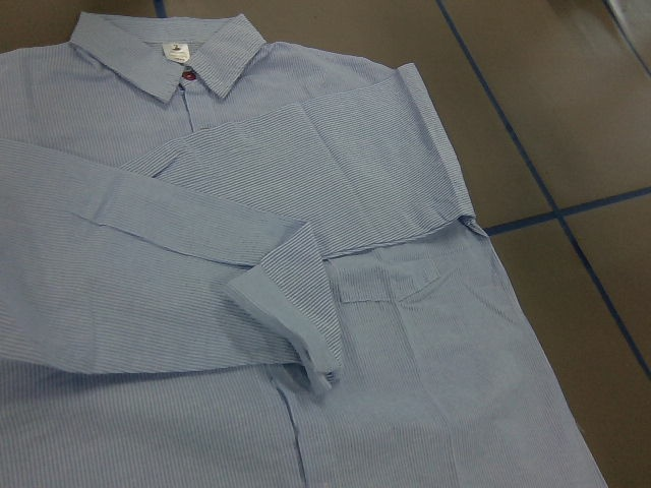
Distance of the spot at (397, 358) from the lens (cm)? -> 42.2 cm
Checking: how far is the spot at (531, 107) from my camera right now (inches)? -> 25.7 in
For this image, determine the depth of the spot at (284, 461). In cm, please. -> 35.3 cm
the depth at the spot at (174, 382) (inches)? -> 13.8 in
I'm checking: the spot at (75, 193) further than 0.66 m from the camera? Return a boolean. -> false
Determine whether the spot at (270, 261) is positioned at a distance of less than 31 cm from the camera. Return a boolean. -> false
